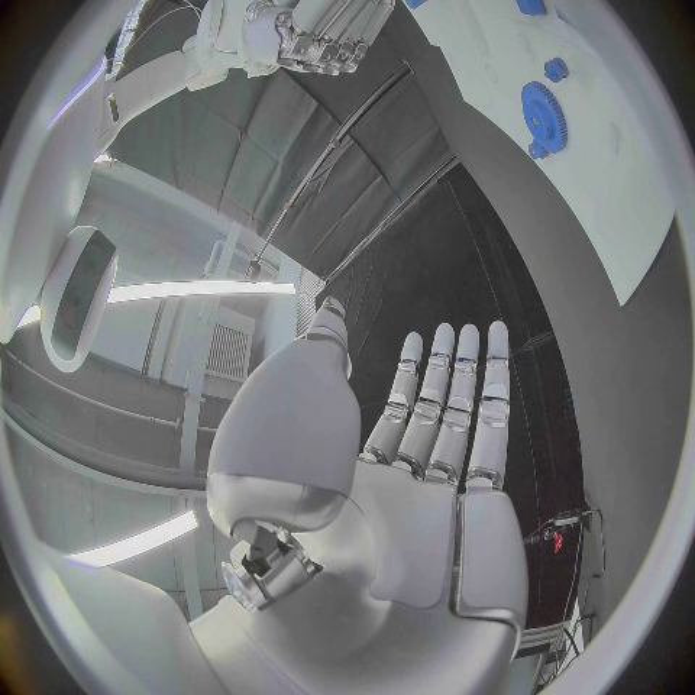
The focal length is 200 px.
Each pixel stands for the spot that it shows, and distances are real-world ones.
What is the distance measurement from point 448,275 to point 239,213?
1261 mm

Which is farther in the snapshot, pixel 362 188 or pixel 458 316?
pixel 362 188

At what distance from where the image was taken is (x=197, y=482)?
3.856 ft

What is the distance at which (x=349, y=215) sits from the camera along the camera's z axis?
44.37 inches

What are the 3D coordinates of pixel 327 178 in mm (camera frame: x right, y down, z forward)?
(-128, -773, 961)

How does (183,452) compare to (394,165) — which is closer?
(394,165)

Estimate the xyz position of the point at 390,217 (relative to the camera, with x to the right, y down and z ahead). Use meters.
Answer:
(0.242, -0.637, 1.086)

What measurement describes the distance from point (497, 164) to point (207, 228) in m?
3.054

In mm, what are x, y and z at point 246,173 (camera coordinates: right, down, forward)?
(-590, -802, 864)

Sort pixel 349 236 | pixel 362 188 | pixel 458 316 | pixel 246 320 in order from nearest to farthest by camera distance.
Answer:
1. pixel 458 316
2. pixel 362 188
3. pixel 349 236
4. pixel 246 320

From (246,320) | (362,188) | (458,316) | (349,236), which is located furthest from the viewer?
(246,320)

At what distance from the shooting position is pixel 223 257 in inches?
86.26

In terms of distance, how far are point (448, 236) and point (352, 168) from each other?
0.597 metres

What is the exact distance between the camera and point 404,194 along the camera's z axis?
100.5 centimetres

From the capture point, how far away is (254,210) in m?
1.062

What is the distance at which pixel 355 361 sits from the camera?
996 millimetres

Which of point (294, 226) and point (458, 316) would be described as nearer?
point (458, 316)

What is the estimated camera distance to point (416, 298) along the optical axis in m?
0.840

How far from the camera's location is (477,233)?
0.681 meters

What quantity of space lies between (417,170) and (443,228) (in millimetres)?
369

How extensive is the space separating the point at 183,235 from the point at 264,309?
138.5cm

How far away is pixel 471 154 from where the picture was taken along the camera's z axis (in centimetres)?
36.1

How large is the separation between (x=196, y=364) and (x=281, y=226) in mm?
1266
